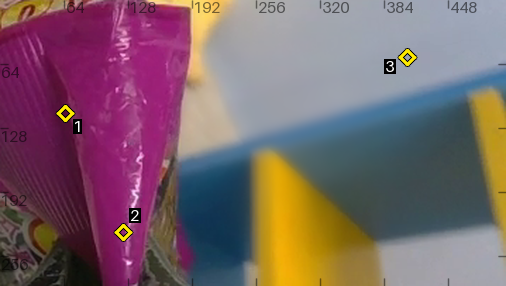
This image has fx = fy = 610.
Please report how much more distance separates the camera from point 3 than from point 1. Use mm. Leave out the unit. 564
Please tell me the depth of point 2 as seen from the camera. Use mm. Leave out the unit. 103
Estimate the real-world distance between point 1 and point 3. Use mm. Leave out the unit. 600
